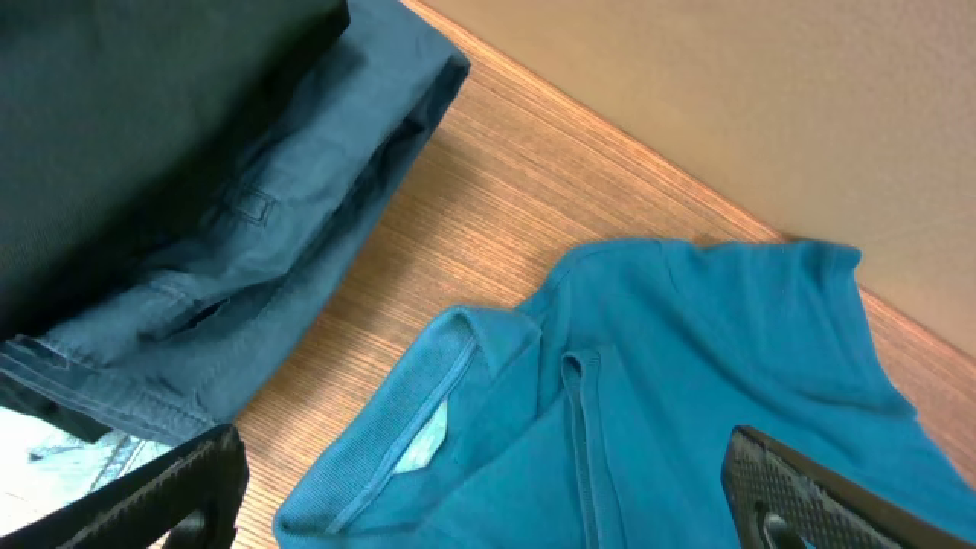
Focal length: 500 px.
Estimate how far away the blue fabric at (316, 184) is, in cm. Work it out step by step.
Real size ≈ 22.9 cm
Opposite edges: (84, 412), (455, 48)
Size in pixels = √((455 − 84)² + (412 − 48)²) = 520 px
Depth = focal length × real size ÷ size in pixels = 500 × 22.9 ÷ 520 = 22.0 cm
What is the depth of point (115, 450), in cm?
22.0
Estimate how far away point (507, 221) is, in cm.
35.3
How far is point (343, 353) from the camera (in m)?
0.30
